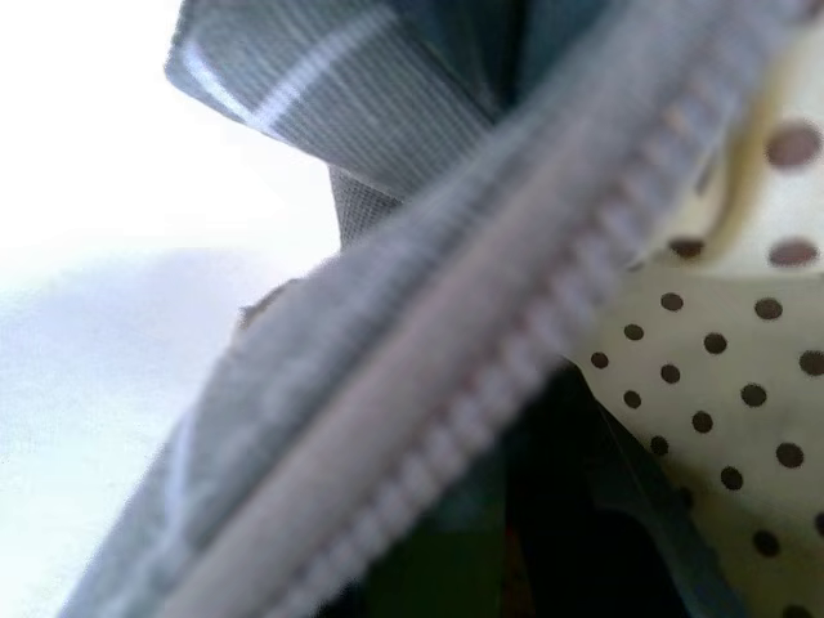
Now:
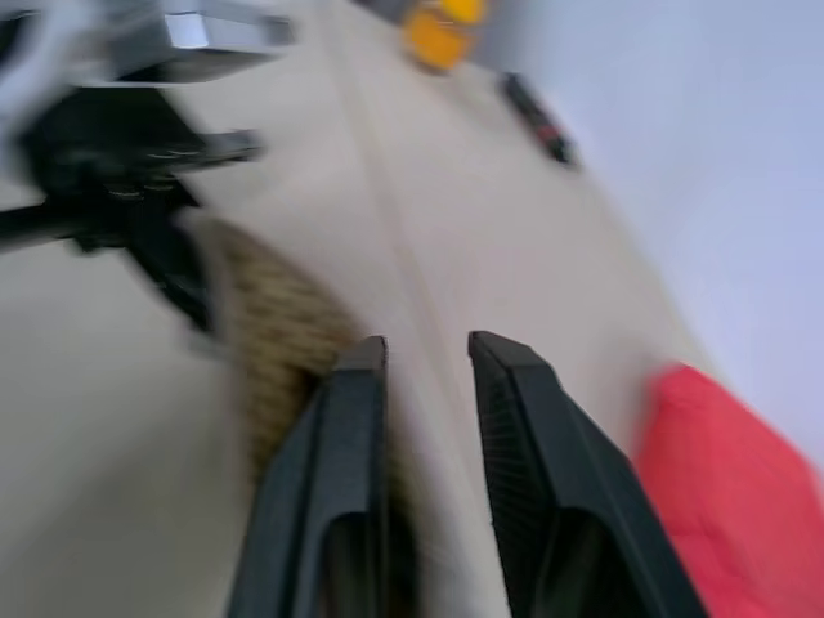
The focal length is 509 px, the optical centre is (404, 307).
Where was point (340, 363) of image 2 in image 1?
on the gripper
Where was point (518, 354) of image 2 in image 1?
on the gripper
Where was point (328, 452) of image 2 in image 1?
on the gripper
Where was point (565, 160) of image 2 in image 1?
out of view
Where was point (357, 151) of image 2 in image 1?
out of view
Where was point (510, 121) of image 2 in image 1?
out of view
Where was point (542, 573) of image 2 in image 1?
on the gripper
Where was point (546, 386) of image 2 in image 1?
on the gripper
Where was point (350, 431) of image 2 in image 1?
on the gripper
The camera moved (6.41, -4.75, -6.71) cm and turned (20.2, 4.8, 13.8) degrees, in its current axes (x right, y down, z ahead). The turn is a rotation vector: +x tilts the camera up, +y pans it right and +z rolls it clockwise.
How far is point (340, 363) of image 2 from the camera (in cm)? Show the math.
In image 1: it moves with the camera, so can't triangulate
Estimated depth ≈ 8.0 cm
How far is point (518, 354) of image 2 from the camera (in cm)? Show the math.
In image 1: it moves with the camera, so can't triangulate
Estimated depth ≈ 8.0 cm
